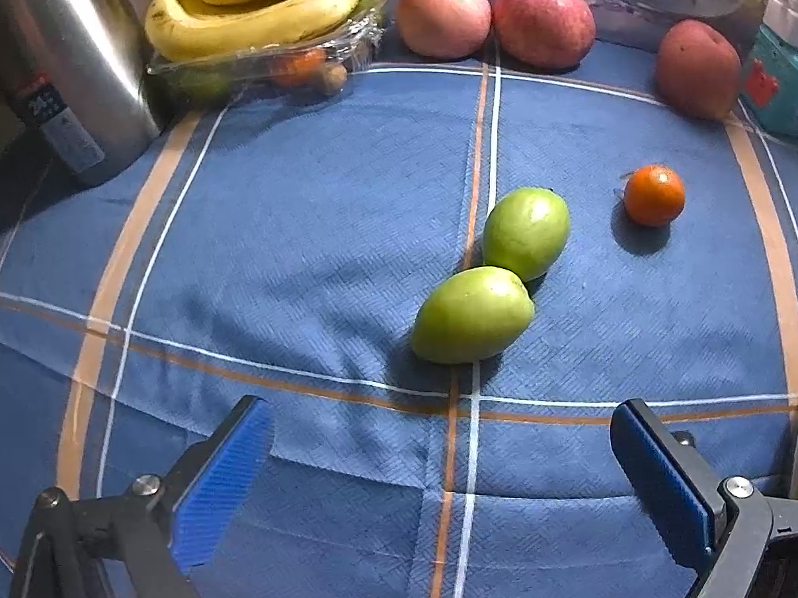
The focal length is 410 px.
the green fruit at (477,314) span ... 2 in
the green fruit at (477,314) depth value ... 6 in
